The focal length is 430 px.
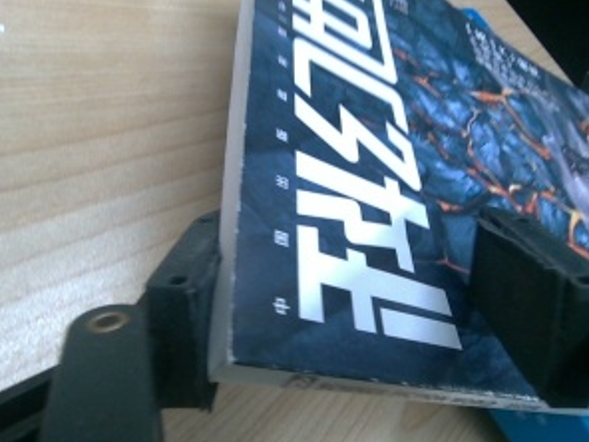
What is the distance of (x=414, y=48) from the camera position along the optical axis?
169 mm

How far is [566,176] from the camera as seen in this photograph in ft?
0.597

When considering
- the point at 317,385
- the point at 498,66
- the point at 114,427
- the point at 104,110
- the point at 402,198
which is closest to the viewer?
the point at 114,427

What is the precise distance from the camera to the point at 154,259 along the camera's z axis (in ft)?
0.421

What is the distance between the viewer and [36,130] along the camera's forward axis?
128 millimetres

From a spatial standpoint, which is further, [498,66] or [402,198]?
[498,66]

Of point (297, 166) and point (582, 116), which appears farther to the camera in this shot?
point (582, 116)

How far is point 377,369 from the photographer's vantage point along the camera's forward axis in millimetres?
74

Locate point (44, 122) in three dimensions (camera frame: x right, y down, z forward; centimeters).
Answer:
(-7.4, -2.9, 13.0)

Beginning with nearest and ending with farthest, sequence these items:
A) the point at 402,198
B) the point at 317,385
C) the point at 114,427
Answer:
the point at 114,427
the point at 317,385
the point at 402,198

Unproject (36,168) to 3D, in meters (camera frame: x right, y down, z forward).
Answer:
(-0.072, -0.015, 0.123)

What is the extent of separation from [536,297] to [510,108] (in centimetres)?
14.0

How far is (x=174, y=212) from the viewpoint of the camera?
139 millimetres

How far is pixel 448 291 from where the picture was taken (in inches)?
3.67

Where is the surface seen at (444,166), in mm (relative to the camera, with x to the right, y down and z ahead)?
(46, -17, 129)

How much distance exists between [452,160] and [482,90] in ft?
0.218

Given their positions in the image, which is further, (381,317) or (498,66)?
(498,66)

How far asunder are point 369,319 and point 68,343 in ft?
0.160

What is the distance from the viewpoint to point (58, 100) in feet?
0.446

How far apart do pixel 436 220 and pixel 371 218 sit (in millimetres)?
23

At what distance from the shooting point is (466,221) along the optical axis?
115mm

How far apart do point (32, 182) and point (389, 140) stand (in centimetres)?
9.9

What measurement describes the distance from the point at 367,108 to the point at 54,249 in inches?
3.65
